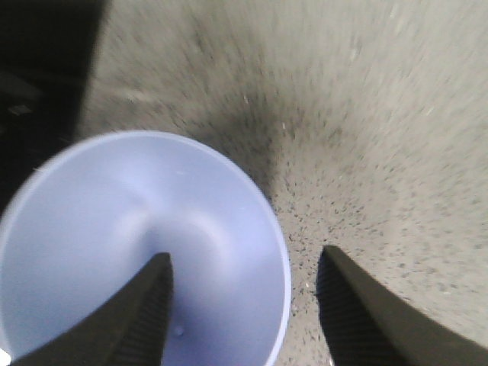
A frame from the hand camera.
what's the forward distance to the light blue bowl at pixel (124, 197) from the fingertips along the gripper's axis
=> 11.6 cm
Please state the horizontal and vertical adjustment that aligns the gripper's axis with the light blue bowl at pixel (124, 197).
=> left by 7.5 cm, down by 2.4 cm
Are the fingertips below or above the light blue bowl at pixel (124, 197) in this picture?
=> below
